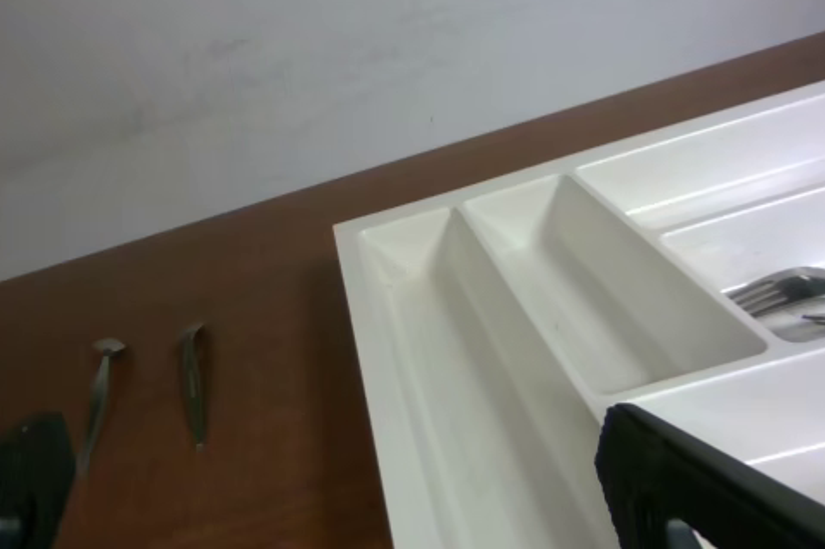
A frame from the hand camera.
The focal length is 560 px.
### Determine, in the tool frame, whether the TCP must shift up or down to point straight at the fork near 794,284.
down

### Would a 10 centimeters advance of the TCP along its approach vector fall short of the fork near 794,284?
Yes

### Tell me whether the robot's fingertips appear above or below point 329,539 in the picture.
Above

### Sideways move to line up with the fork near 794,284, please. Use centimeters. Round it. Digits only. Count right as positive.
26

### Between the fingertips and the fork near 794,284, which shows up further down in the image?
The fingertips

